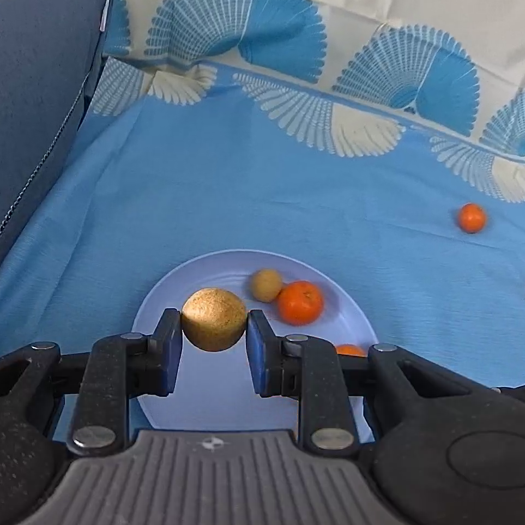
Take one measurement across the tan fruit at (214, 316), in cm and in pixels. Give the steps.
Real span ≈ 2.2 cm
Opposite edges: (214, 288), (214, 351)
Span in the image = 351 - 288 = 63 px
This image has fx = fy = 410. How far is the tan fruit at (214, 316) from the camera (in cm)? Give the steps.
Distance from the camera = focal length × real span / span in the image = 410 × 2.2 / 63 = 14.3 cm
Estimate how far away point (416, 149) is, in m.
0.54
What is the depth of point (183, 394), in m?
0.27
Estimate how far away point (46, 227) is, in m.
0.33
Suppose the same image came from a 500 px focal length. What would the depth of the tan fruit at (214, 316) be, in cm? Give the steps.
Distance from the camera = focal length × real span / span in the image = 500 × 2.2 / 63 = 17.5 cm
